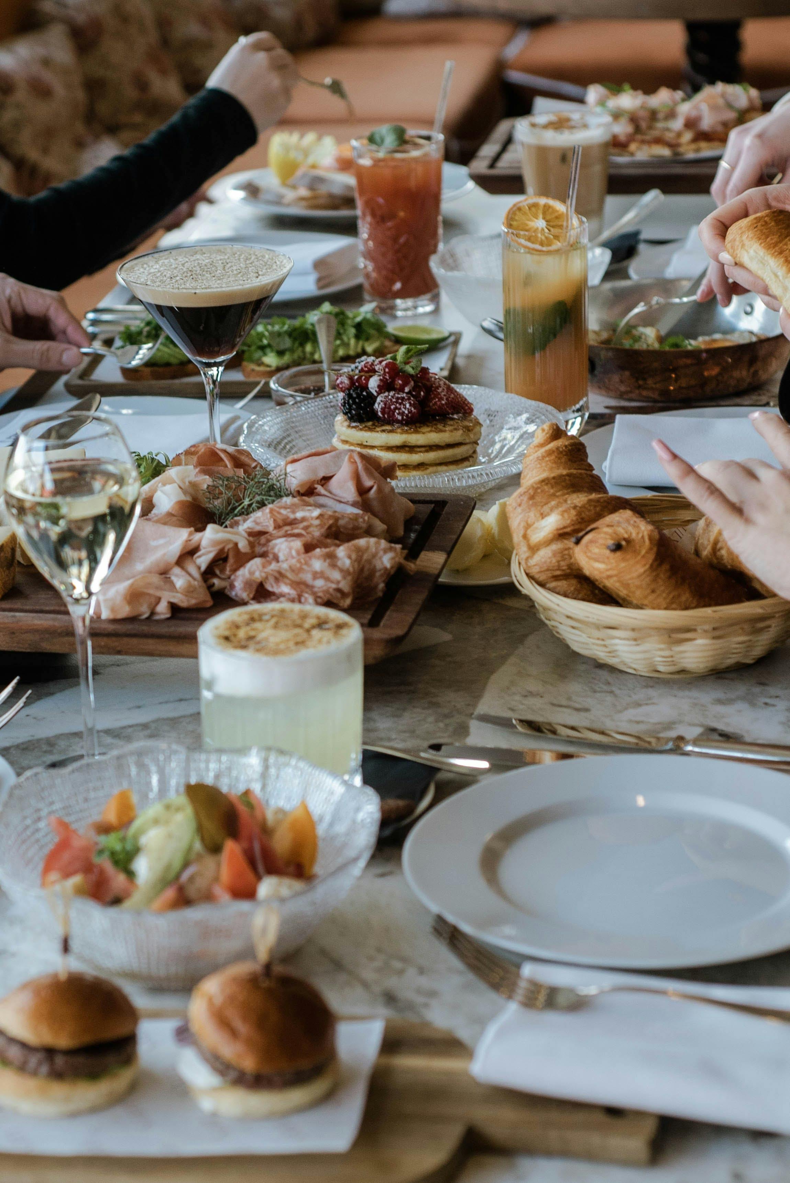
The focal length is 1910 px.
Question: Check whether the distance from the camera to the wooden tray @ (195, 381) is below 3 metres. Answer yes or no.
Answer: Yes

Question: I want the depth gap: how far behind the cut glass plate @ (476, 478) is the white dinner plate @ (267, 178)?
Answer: About 0.81 metres

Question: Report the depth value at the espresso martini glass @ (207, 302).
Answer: About 1.23 metres

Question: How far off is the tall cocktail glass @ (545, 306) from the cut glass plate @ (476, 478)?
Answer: About 0.17 metres

